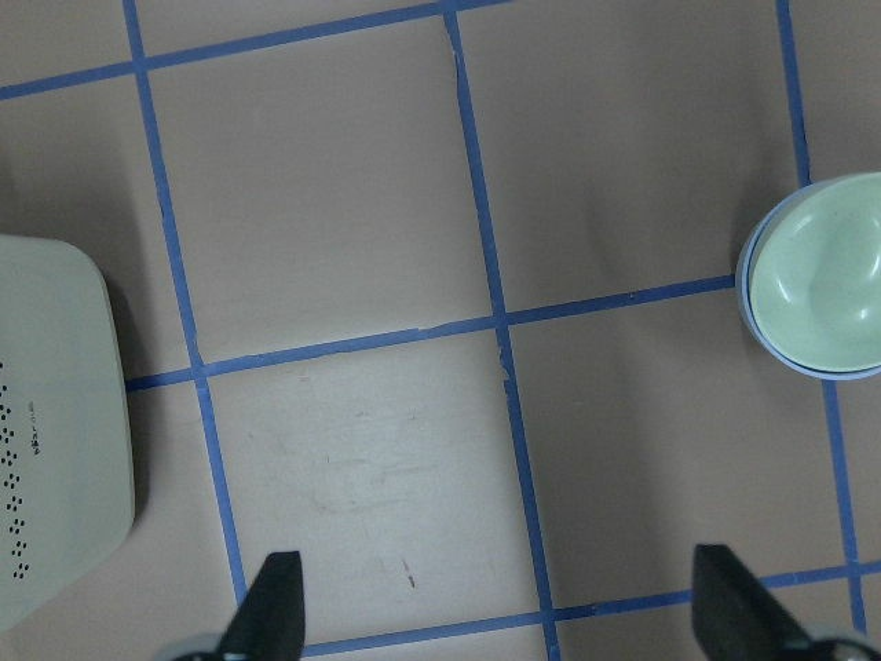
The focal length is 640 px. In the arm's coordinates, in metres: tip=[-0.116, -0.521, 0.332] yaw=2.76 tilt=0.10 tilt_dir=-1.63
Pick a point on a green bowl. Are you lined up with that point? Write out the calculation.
Green bowl: pixel (815, 267)
Where the gripper would land: (477, 398)
Offset right in the image ≈ 0.227 m
Offset up in the image ≈ 0.091 m
Image right, in the arm's axes = (cos(yaw), sin(yaw)) = (cos(2.76), sin(2.76)) = (-0.928, 0.372)
Image up, in the arm's axes = (-sin(yaw), cos(yaw)) = (-0.372, -0.928)
Move = offset right × image right + offset up × image up = 0.227 × (-0.928, 0.372) + 0.091 × (-0.372, -0.928) = (-0.245, 0.000) m
Goal = tip + move = (-0.116, -0.521) + (-0.245, 0.000) = (-0.361, -0.521) m
Distance to move = √((-0.245)² + 0.000²) = 0.245 m
Lined up (within 0.02 m)? 0.245 ≥ 0.02, so no
